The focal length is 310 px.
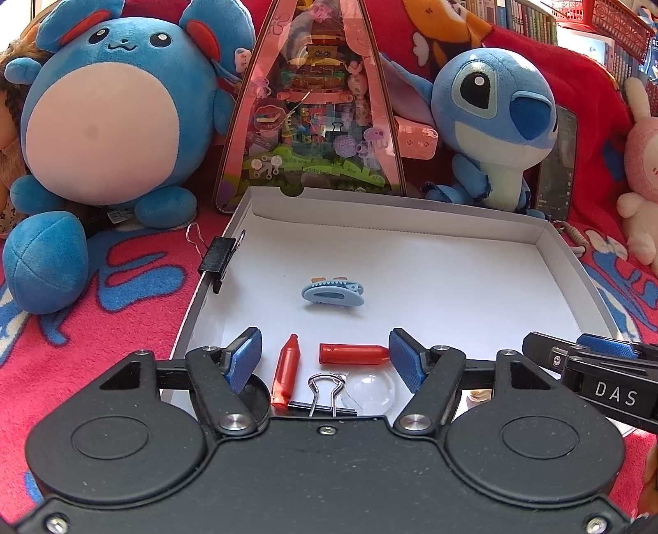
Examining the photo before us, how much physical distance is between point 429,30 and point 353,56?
149 mm

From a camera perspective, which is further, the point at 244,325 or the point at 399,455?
the point at 244,325

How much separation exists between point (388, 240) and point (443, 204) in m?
0.062

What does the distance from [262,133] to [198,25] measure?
122 mm

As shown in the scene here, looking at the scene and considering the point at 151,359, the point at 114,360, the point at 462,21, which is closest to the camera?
the point at 151,359

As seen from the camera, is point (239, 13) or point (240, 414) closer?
point (240, 414)

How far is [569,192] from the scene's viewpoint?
0.327 meters

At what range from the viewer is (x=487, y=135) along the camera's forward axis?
0.227 meters

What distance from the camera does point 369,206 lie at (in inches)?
10.26

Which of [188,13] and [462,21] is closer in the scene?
[188,13]

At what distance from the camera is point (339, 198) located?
0.848 feet

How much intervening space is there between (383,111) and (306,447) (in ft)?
0.751

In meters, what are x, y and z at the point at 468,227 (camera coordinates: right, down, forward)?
(0.134, -0.029, 0.268)

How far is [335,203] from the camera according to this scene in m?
0.260

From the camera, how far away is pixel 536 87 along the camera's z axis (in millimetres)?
192

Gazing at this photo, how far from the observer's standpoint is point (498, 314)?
20.6 cm

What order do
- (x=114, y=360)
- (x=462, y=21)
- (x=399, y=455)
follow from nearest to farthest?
(x=399, y=455)
(x=114, y=360)
(x=462, y=21)

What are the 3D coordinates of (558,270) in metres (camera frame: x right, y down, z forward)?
(0.227, 0.012, 0.238)

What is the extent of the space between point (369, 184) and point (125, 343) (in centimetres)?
23.2

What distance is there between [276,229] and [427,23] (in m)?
0.281

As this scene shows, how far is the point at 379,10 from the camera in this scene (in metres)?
0.250

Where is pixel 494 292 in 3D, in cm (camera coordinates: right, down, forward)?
(13.8, 2.8, 22.3)

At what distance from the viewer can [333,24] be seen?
18.0 cm
